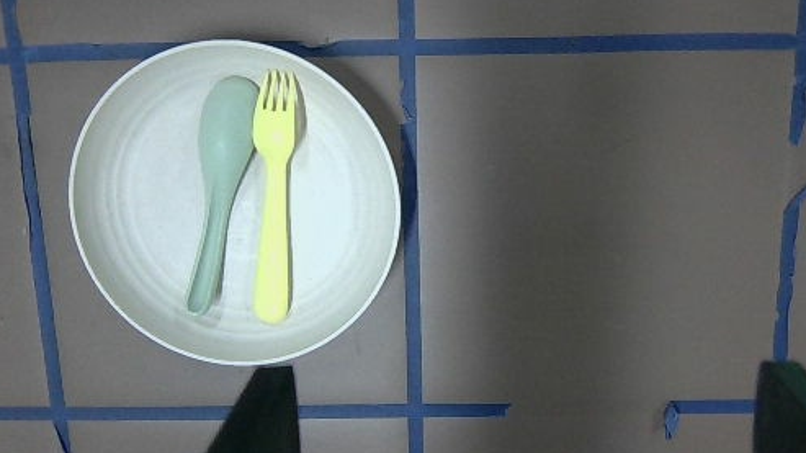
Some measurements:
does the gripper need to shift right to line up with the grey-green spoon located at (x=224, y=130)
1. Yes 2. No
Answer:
2
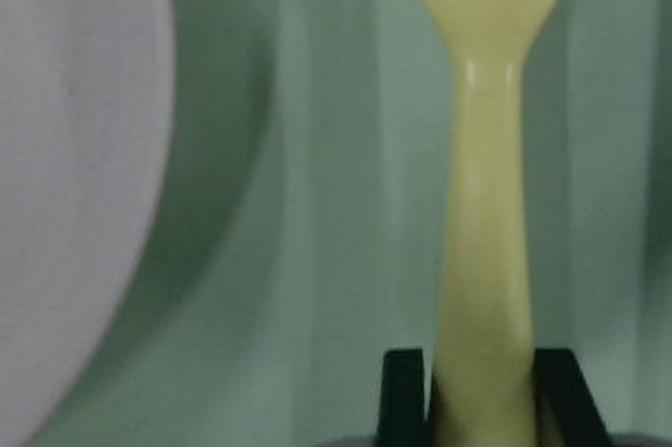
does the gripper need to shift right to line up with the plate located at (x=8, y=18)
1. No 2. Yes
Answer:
1
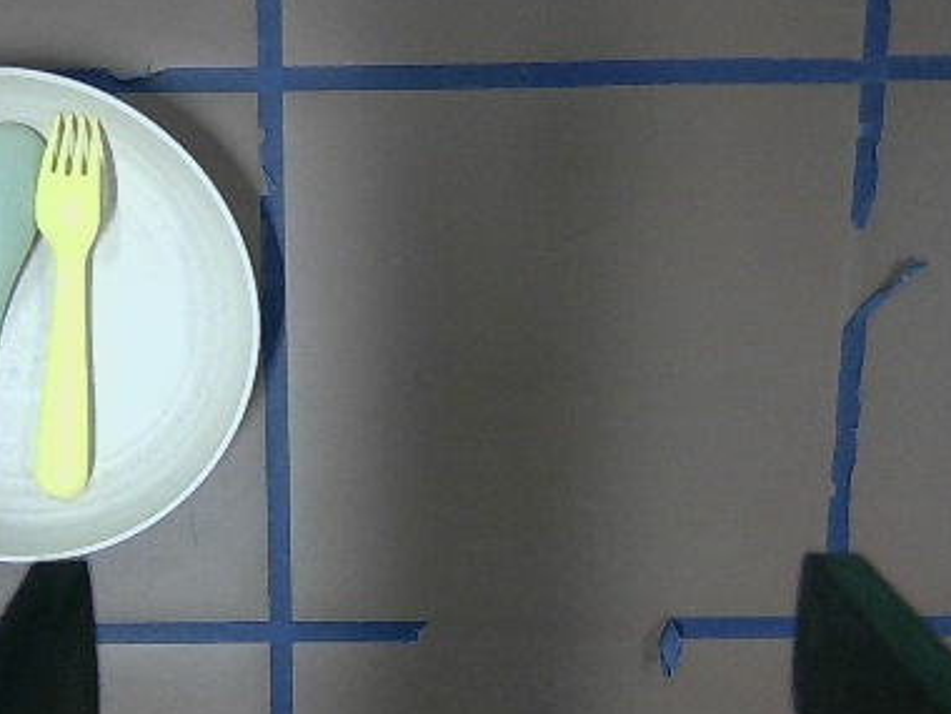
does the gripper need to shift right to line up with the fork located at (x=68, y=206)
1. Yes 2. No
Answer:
2
